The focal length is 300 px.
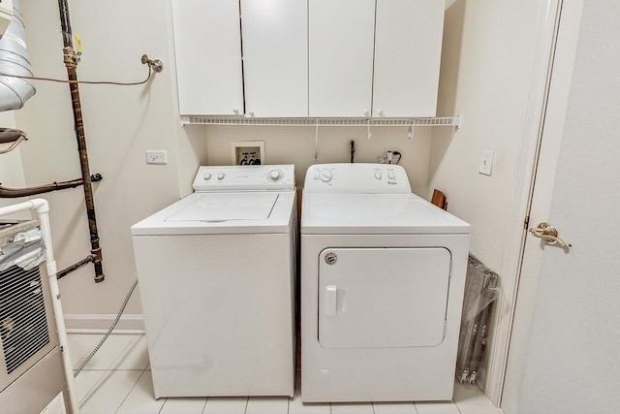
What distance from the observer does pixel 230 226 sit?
51.9 inches

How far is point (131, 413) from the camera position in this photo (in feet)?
4.86

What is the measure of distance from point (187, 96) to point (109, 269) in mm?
1231

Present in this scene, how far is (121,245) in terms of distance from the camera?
1.96 meters

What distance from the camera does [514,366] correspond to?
4.53 feet

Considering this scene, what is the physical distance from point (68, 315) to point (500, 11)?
3109mm

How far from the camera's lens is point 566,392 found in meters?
1.06

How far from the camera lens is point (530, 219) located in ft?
4.18

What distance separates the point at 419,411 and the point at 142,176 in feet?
6.58

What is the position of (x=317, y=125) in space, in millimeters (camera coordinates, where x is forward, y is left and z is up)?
(2004, -48, 538)

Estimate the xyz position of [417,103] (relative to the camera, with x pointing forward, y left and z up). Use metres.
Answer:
(1.84, -0.65, 0.63)

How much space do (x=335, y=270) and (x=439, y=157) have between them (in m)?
1.26

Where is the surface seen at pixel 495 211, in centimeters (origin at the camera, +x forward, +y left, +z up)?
(148, -90, -2)

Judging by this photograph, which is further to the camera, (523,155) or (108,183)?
(108,183)

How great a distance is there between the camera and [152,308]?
1.40 meters

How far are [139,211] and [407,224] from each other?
1.62 meters

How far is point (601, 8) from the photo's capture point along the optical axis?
91 centimetres

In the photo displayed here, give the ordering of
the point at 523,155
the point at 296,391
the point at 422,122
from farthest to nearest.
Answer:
the point at 422,122
the point at 296,391
the point at 523,155

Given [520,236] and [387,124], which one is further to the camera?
[387,124]

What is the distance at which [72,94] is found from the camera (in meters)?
1.67

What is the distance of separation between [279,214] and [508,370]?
4.29 feet

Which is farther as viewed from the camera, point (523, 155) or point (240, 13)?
point (240, 13)

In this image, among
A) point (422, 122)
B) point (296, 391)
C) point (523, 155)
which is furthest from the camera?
point (422, 122)
